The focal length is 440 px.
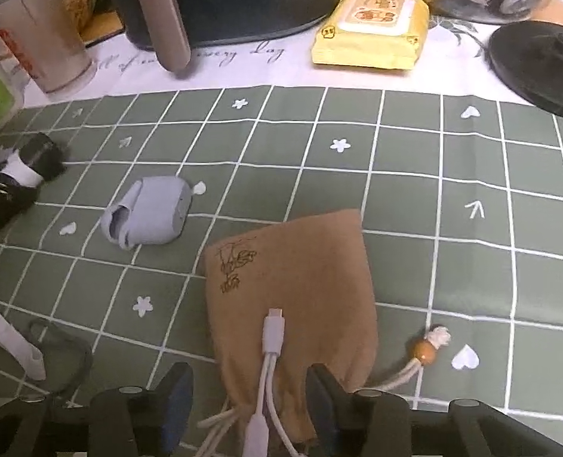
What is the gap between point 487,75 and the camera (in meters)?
0.350

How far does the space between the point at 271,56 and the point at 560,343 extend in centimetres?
35.3

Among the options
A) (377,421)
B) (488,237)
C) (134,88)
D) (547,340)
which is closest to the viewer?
(377,421)

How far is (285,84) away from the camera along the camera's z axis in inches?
15.19

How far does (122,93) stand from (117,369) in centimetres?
30.7

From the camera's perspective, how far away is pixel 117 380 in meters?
0.243

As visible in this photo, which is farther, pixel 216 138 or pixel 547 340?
pixel 216 138

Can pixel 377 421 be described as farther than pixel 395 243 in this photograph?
No

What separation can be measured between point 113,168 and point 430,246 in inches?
10.33

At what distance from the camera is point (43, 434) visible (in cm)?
6.9

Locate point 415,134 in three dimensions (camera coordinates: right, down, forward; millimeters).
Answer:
(100, -71, 319)

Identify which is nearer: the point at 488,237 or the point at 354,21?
the point at 488,237

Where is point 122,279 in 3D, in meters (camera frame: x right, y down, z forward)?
(-0.107, 0.033, 0.288)

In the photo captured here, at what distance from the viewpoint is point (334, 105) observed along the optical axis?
0.354 m

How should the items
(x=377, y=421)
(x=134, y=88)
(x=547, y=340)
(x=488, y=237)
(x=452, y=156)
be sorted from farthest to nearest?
1. (x=134, y=88)
2. (x=452, y=156)
3. (x=488, y=237)
4. (x=547, y=340)
5. (x=377, y=421)

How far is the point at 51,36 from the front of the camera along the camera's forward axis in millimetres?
416

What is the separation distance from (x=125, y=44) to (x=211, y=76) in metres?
0.185

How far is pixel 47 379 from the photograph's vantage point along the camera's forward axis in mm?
251

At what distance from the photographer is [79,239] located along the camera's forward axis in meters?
0.320

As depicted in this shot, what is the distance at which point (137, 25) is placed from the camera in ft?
1.485

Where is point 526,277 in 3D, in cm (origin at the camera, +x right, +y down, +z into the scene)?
(14.4, 2.6, 23.3)

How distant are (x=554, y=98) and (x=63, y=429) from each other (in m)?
0.377

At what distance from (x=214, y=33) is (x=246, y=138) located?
161mm
